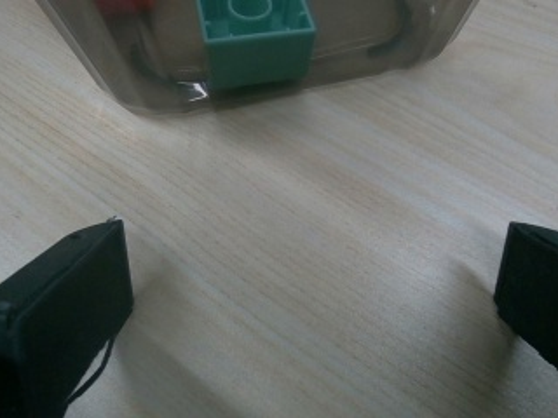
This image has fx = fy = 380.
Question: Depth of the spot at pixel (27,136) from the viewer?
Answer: Around 12.1 cm

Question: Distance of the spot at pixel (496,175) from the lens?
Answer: Around 11.4 cm

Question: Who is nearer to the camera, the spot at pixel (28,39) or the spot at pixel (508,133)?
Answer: The spot at pixel (508,133)

